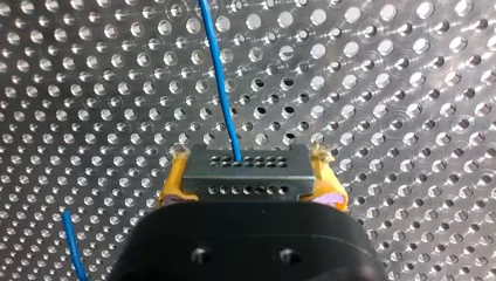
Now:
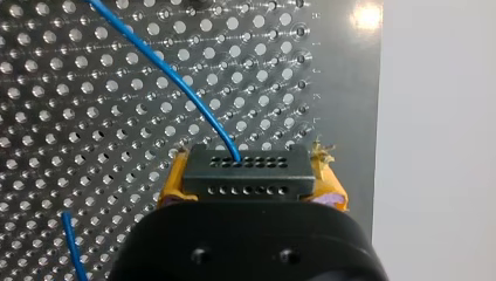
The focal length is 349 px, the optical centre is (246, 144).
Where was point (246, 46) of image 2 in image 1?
out of view
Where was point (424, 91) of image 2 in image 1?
out of view
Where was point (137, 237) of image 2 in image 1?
on the gripper
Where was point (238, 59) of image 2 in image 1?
out of view
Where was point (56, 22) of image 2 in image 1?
out of view
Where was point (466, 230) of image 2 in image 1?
out of view
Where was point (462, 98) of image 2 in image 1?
out of view
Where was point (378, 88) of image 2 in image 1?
out of view
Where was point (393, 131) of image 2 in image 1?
out of view
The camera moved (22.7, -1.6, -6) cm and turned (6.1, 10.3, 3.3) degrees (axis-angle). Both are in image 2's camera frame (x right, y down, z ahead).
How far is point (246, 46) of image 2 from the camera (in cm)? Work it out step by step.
Same point in image 1: out of view, so can't triangulate
Estimated depth ≈ 27.0 cm
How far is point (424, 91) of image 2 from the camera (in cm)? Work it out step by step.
Same point in image 1: out of view, so can't triangulate
Estimated depth ≈ 29.0 cm
